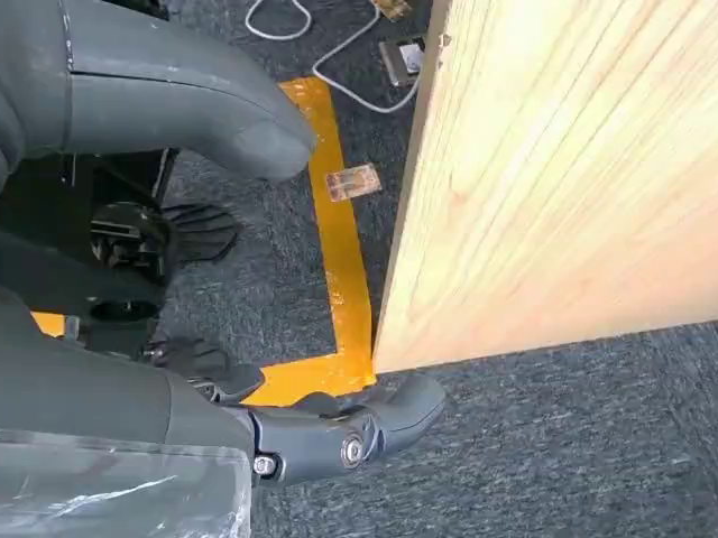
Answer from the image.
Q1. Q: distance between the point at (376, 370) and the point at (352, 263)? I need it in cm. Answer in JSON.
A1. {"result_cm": 18.8}

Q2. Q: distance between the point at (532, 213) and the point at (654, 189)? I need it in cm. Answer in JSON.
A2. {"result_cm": 7.9}

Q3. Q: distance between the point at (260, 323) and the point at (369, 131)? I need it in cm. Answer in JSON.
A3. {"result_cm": 41.9}

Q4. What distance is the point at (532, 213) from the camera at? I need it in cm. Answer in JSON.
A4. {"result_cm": 33.0}

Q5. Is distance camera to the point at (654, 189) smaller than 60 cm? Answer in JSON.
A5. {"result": true}

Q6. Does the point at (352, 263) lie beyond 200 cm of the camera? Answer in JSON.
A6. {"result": false}

